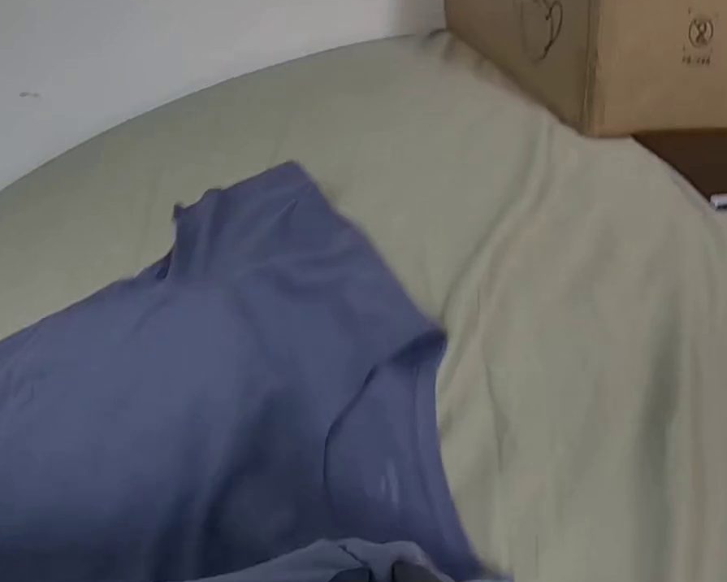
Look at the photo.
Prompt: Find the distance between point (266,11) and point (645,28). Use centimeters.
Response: My estimate is 73.6 centimeters.

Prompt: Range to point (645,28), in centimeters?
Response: Close to 40.1 centimeters.

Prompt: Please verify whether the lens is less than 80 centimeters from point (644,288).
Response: Yes

